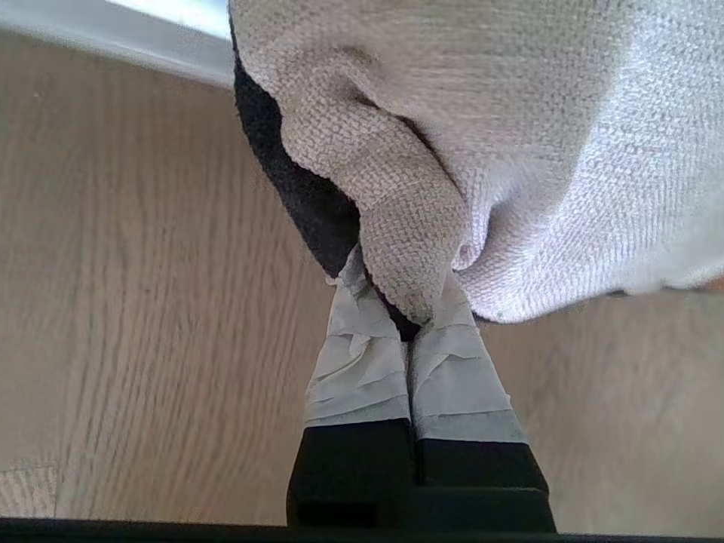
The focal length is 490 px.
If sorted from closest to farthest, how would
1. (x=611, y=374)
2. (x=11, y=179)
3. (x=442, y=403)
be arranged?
(x=442, y=403), (x=11, y=179), (x=611, y=374)

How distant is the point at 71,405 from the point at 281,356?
0.126 m

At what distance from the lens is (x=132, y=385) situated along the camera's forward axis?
11.09 inches

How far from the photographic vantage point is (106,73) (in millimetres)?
234

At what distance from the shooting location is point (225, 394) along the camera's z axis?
31.5 cm

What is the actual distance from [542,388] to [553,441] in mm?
85

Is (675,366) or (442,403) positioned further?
(675,366)

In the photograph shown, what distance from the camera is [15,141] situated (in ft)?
0.730

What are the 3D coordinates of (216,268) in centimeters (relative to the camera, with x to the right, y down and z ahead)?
(-8.7, -0.2, 29.0)

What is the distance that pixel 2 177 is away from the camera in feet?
0.734

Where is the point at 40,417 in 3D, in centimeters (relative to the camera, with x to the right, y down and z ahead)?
(-17.6, 8.0, 25.9)

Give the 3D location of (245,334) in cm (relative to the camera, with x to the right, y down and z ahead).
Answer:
(-7.5, 4.0, 31.1)

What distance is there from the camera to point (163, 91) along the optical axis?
0.817 feet

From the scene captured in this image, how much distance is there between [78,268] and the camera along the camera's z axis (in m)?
0.250

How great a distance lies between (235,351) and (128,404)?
0.069 meters

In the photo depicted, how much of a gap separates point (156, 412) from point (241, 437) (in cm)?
6.3

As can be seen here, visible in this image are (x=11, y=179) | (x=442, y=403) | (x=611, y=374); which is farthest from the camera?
(x=611, y=374)

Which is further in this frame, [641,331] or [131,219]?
[641,331]

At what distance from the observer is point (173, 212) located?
0.879ft

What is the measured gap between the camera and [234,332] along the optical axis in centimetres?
30.7

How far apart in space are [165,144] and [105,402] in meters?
0.151

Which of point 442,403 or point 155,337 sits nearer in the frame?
point 442,403

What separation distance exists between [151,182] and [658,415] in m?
0.694
